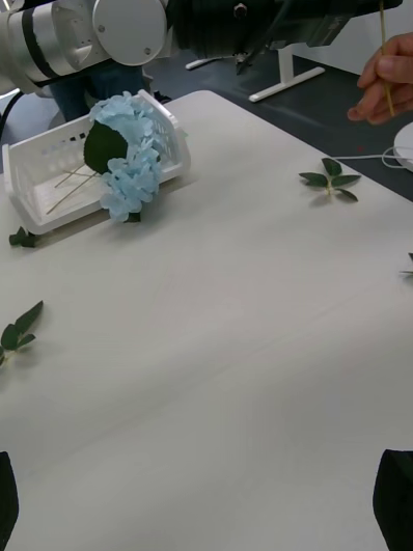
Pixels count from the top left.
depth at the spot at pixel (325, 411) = 46.9 centimetres
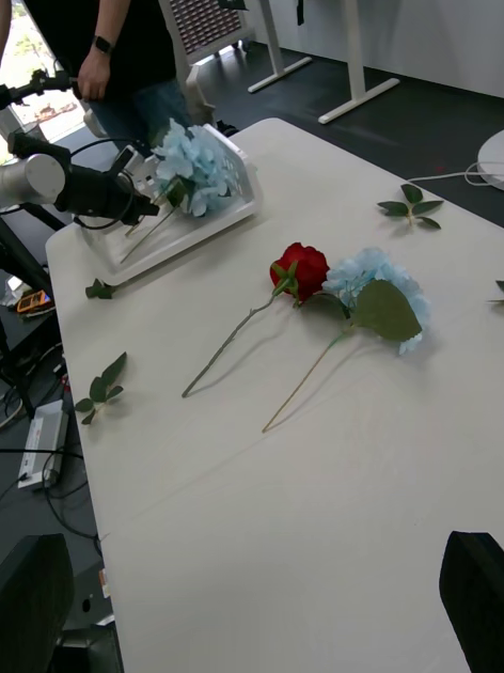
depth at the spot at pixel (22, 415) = 182.4 centimetres
